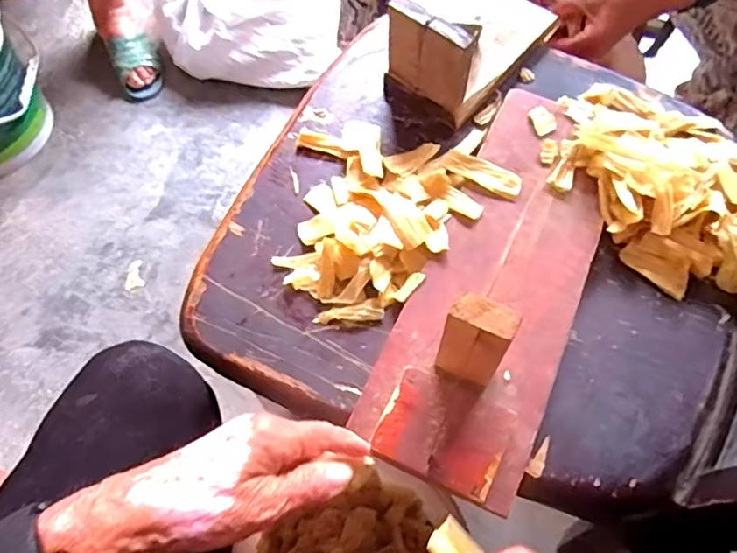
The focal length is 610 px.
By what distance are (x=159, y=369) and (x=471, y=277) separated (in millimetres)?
234

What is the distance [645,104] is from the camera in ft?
1.80

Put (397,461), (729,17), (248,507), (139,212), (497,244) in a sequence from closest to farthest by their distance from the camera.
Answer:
(248,507) < (397,461) < (497,244) < (729,17) < (139,212)

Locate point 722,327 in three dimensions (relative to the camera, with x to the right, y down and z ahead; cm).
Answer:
(26.7, 3.9, 45.9)

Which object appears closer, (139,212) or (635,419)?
(635,419)

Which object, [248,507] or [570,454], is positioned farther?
[570,454]

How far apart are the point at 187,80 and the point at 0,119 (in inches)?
12.73

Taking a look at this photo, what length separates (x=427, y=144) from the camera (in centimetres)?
53.2

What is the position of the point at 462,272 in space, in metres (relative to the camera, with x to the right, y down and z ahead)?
(0.072, -0.003, 0.467)

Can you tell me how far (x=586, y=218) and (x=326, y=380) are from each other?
24.3 cm

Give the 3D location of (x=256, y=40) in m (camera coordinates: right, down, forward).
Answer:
(-0.198, -0.418, 1.079)

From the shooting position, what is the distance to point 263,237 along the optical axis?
19.75 inches

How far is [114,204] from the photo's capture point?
1.02 m

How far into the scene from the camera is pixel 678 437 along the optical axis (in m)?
0.42

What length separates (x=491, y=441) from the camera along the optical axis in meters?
0.40

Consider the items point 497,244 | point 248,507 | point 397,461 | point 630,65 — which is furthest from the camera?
point 630,65

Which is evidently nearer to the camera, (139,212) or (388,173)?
(388,173)

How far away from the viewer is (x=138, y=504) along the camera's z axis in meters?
0.29

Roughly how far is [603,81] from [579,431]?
339 millimetres

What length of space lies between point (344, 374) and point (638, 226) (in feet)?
0.84

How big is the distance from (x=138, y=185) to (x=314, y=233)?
2.144 ft

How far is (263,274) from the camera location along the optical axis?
485 millimetres

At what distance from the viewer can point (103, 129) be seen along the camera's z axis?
1.09 m
